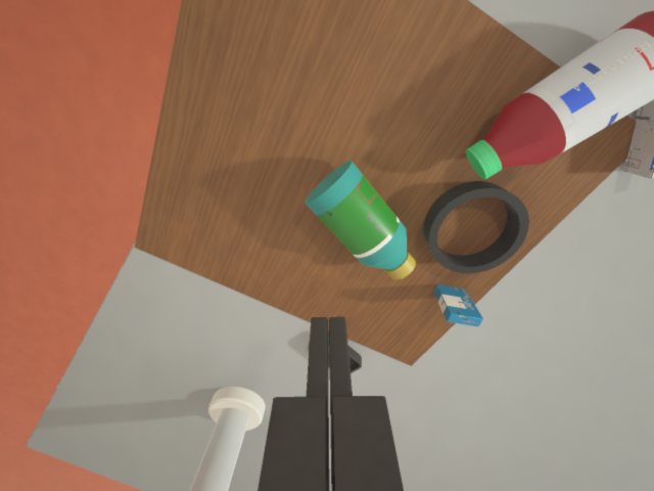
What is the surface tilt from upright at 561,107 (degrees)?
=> 63°
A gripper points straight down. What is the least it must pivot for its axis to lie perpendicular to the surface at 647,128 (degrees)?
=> 90°
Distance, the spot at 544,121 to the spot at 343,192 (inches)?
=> 5.9 inches
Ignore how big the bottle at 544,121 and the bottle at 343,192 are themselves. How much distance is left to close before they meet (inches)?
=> 3.1 inches
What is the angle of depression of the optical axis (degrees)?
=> 61°
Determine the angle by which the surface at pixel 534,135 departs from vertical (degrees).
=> 58°
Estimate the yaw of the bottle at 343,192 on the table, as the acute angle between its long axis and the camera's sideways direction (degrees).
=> 49°
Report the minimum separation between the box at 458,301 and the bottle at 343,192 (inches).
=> 2.4 inches
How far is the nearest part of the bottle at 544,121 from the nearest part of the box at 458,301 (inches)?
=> 5.3 inches
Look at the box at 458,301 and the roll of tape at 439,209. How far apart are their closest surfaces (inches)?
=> 1.3 inches
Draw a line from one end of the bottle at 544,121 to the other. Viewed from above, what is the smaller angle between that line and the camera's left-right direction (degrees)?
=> 38°
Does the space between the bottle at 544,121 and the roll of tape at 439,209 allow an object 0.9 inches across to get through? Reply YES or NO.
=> NO
